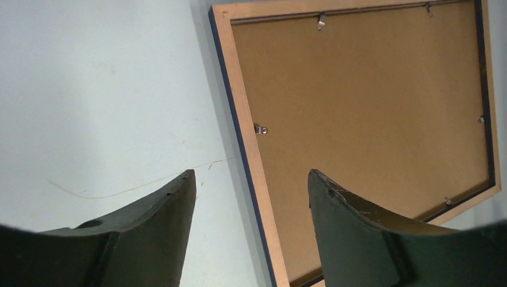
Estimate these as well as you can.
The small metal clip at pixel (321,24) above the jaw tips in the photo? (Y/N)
Y.
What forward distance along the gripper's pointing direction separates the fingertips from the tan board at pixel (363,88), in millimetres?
184 mm from the fingertips.
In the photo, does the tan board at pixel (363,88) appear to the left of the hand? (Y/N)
N
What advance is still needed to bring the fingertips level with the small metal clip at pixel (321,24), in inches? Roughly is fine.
The small metal clip at pixel (321,24) is 9 in ahead.
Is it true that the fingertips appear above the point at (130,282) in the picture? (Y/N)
Y.
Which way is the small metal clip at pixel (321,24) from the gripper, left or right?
Right.
